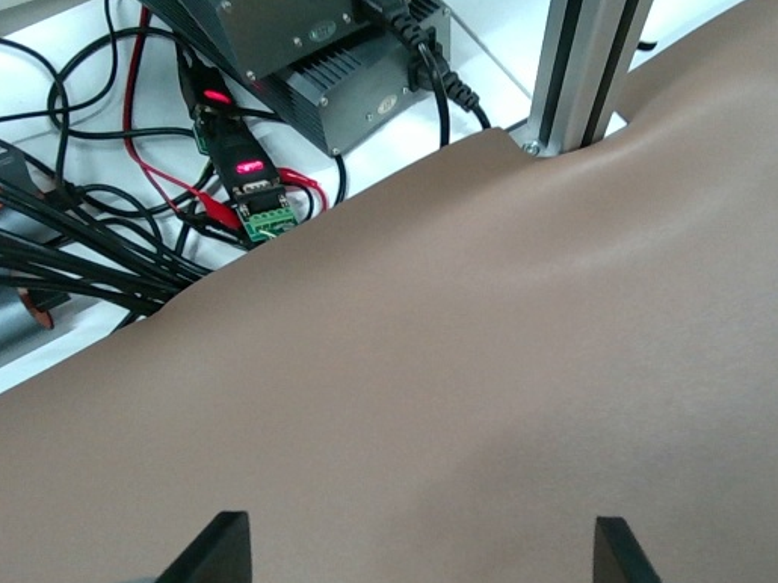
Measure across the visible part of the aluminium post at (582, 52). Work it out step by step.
Actual size: about 5.2 cm
Endpoints: (543, 42), (629, 65)
Apparent size = sqrt((629 - 543)^2 + (65 - 42)^2) = 89 px
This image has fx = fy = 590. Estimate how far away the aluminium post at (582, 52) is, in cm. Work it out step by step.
Distance = focal length * actual size / apparent size = 590 * 5.2 / 89 = 34.5 cm
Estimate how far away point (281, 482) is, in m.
0.31
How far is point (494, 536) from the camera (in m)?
0.30
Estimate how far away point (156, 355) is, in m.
0.34
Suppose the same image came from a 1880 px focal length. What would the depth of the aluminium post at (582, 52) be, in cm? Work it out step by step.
Distance = focal length * actual size / apparent size = 1880 * 5.2 / 89 = 109.8 cm
